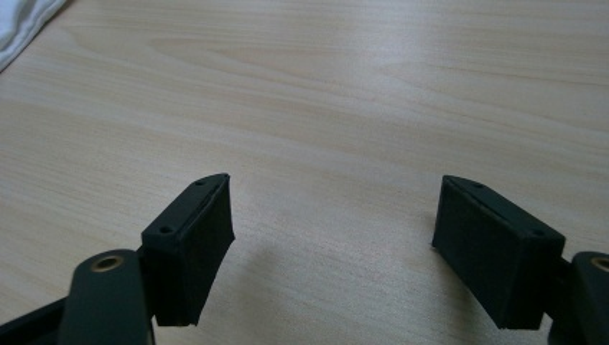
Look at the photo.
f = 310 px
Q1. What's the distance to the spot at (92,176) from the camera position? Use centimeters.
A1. 14.4 cm

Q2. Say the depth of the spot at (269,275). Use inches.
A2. 4.3 in

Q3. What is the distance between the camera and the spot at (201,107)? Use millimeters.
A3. 158 mm

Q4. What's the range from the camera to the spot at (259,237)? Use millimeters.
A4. 116 mm

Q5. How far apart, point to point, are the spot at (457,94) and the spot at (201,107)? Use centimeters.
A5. 12.2 cm

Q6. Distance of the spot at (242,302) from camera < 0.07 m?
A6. no

